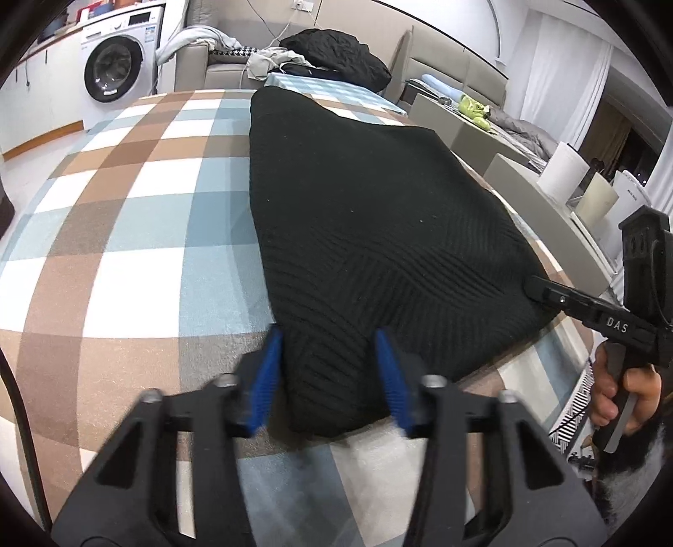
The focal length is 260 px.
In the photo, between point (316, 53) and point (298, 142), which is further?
point (316, 53)

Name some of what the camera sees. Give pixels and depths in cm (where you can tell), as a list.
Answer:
- grey sofa [198,72]: 128.9 cm
- plaid cloth [126,261]: 14.9 cm
- washer [114,63]

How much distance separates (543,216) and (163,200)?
68.3 cm

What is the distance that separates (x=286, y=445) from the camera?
0.108 meters

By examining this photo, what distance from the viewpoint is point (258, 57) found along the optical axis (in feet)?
4.414

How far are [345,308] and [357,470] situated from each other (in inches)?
3.65

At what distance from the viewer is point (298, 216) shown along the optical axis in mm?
176

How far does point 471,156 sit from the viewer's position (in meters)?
0.922

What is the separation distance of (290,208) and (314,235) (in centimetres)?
3.0

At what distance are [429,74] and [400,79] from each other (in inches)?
17.33

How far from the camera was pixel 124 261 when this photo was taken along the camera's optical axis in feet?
0.486

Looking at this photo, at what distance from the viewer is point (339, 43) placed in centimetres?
156.2

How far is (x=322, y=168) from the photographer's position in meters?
0.221

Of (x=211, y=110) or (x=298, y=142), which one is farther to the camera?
(x=211, y=110)

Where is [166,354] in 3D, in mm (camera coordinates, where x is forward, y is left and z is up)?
(121, 93, -51)

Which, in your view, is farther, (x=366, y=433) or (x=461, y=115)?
(x=461, y=115)

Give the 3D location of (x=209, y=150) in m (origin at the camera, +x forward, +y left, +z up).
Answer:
(0.274, 0.147, 0.142)

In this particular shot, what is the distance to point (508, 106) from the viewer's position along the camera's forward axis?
2.866m
